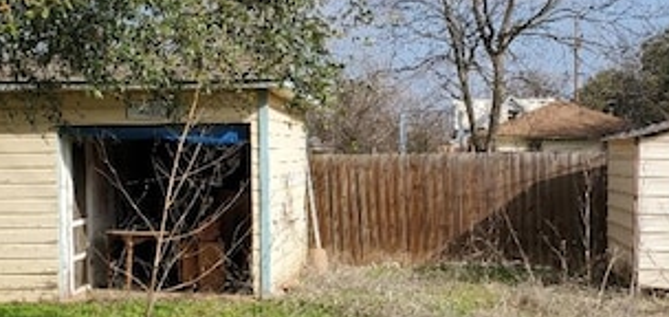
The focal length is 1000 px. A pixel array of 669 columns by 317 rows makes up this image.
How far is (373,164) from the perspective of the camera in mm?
14904

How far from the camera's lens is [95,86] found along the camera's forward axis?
7058 millimetres

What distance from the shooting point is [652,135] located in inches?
430

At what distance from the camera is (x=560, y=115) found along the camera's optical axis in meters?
32.6

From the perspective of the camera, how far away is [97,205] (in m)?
13.3

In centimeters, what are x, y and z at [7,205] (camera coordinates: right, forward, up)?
(-363, 1172, -53)

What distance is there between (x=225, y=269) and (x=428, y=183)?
3.78 metres

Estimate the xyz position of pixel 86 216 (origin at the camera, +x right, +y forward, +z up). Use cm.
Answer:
(-303, 1280, -72)

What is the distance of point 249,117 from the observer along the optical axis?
11332mm

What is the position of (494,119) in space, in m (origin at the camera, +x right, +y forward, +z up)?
(3.55, 22.02, 0.86)

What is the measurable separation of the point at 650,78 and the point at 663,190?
16802 mm

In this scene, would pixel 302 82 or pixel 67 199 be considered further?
pixel 67 199

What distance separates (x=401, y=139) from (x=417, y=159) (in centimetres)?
1419

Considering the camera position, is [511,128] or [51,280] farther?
[511,128]

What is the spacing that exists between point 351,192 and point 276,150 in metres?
3.00

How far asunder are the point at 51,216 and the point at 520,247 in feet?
20.9

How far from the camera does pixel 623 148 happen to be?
38.8 ft

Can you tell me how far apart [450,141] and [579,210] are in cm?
2057

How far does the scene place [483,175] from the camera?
48.0ft

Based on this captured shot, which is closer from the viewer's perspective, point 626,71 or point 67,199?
point 67,199

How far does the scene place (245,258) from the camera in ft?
40.8

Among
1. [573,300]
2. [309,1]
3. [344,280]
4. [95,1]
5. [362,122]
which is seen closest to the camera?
[95,1]

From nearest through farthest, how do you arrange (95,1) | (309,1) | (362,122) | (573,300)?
(95,1) < (309,1) < (573,300) < (362,122)
